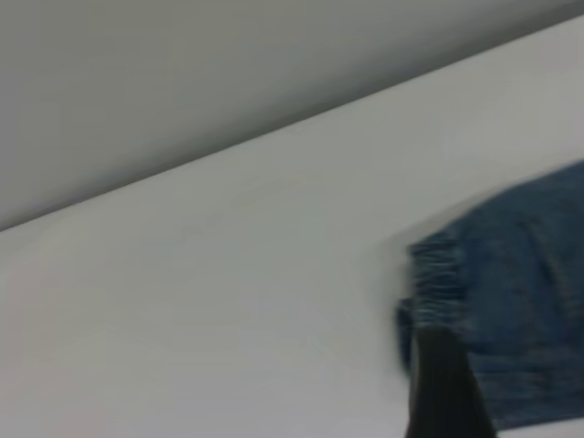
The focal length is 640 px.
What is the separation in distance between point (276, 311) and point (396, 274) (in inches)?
3.79

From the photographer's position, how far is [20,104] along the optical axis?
52.3 cm

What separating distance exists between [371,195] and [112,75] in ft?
0.732

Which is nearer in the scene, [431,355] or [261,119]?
[431,355]

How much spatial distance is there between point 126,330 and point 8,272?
16.7 centimetres

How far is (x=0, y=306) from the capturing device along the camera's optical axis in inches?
23.96

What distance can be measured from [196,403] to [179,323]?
69mm

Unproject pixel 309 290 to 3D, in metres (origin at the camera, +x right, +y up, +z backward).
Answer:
(0.013, -0.054, -0.481)

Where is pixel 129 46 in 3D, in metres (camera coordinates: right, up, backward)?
(-0.120, 0.129, -0.484)

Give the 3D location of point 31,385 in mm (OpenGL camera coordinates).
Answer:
(-219, -141, -548)

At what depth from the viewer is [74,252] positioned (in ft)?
1.973

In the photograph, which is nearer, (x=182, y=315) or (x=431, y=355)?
(x=431, y=355)

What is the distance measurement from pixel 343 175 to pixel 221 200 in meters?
0.113

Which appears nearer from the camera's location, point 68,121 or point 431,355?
point 431,355

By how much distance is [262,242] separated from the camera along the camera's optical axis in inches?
20.44

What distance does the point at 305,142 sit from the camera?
0.551 metres

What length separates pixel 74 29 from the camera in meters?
0.460

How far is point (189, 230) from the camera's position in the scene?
1.828 feet

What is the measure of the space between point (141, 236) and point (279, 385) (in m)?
0.203

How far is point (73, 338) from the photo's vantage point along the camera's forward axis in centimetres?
55.5

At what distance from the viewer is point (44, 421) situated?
0.524 metres
